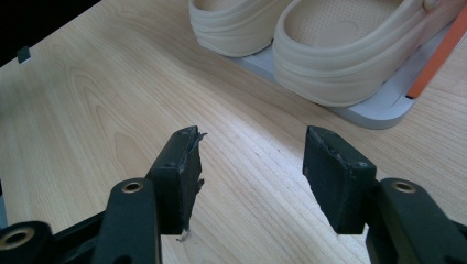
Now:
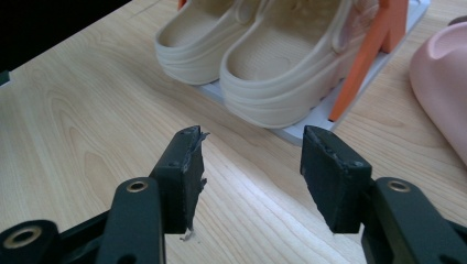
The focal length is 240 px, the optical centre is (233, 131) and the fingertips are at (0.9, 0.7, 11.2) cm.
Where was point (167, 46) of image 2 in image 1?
[204, 10]
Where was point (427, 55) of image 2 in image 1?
out of view
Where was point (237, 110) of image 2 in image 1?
[293, 84]
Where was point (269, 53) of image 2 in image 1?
[329, 16]
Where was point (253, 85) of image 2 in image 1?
[320, 52]
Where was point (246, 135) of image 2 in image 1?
[299, 115]
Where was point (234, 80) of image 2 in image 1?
[295, 47]
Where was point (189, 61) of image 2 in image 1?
[229, 28]
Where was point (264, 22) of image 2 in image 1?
out of view
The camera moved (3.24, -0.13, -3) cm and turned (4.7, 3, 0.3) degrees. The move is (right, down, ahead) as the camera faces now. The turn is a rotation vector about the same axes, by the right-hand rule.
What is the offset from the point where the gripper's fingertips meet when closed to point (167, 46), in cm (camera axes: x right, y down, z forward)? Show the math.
Same point in image 1: (204, 10)
Lens distortion: small
With the camera's turn undone = (204, 10) rotated by (-4.7, -3, -0.3) degrees = (192, 33)
Shift in x = 192 - 167 = 25 px
Pixels from centre = 192 - 233 = -41 px
Depth = (focal length * move right - pixels from centre * move ahead) / shift = (240 * 3.24 - (-41) * (-3)) / 25 = (777.6 - 123) / 25 = 654.6 / 25 = 26.2 cm
Right of the camera = (x - centre x) * depth / focal length = (167 - 233) * 26.2 / 240 = -7.2 cm
Down from the camera = (y - centre y) * depth / focal length = (46 - 131) * 26.2 / 240 = -9.3 cm
Offset = (right, down, depth) - fingertips = (-7.2, -9.3, 26.2) - (0.9, 0.7, 11.2) = (-8.1, -10.0, 15.0) cm
If I closed now, would that point be between the fingertips? no
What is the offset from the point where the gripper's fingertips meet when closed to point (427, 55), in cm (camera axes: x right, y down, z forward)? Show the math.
Same point in image 1: out of view, so can't triangulate
Depth ≈ 20.1 cm
Right of the camera ≈ 16.5 cm
Down from the camera ≈ -6.5 cm
Offset = (right, down, depth) - fingertips = (16.5, -6.5, 20.1) - (0.9, 0.7, 11.2) = (15.6, -7.2, 8.9) cm
If I closed now, would that point be between the fingertips? no
